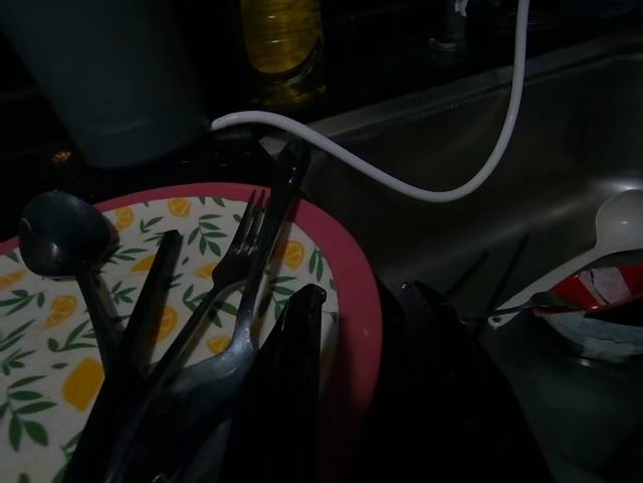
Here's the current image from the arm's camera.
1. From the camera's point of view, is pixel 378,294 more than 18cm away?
no
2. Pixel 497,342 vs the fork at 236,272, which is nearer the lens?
the fork at 236,272
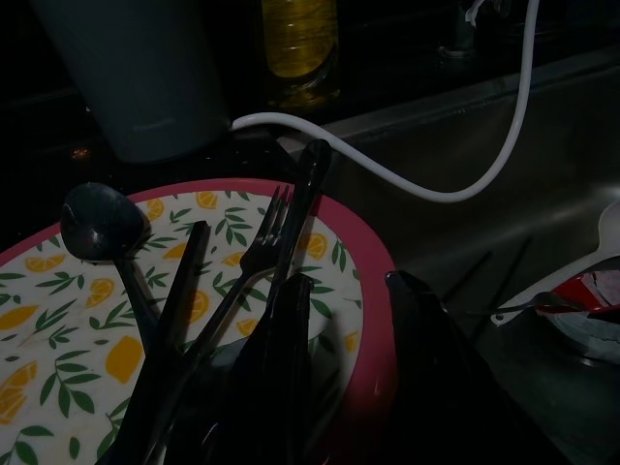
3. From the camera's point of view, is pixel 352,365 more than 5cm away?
yes
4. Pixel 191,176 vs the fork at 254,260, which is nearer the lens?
the fork at 254,260
